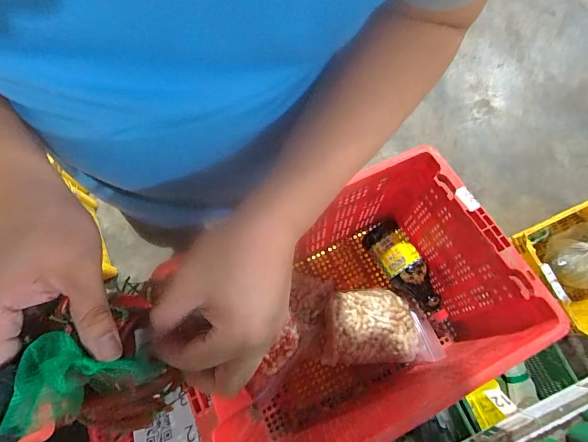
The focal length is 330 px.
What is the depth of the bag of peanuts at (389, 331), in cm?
76.0
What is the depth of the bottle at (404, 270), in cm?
79.5
